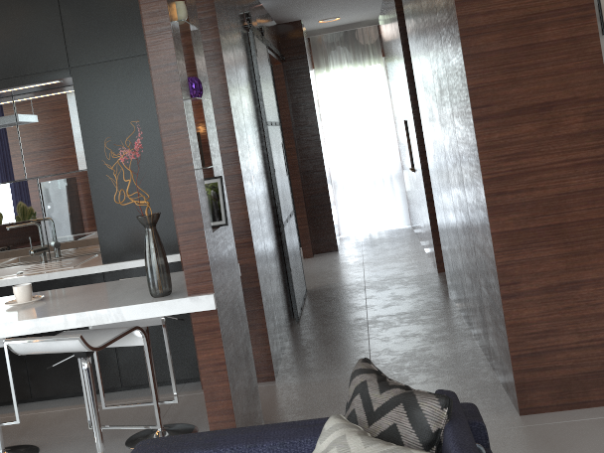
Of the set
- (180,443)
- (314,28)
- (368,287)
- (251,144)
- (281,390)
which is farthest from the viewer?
(314,28)

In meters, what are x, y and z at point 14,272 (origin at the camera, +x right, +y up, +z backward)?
(-1.88, -0.31, -5.66)

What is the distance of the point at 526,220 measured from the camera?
378 cm

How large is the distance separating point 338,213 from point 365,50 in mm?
2025

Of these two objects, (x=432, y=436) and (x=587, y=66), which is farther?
(x=587, y=66)

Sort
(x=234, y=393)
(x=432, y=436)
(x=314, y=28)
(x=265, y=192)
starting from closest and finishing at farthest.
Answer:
(x=432, y=436) → (x=234, y=393) → (x=265, y=192) → (x=314, y=28)

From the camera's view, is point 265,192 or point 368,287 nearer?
point 265,192

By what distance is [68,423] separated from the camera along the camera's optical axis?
185 inches

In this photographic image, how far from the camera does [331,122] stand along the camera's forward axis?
10.8 m

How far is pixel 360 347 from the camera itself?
213 inches

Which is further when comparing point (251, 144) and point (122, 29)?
point (251, 144)

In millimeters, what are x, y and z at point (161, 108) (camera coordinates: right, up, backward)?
(-556, 465, -3422)

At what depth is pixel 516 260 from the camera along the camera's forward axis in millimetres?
3797

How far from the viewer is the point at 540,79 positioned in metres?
3.71

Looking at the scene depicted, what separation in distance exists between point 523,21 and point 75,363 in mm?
3156

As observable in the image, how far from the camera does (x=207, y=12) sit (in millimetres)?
4730

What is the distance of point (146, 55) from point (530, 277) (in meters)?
2.46

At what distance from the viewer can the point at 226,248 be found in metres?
3.92

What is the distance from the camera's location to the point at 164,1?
3371mm

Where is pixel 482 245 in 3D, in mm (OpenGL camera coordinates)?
(829, -85, -4155)

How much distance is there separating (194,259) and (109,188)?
5.63 feet

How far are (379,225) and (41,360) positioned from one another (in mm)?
6294

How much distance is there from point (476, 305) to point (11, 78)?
9.61 ft
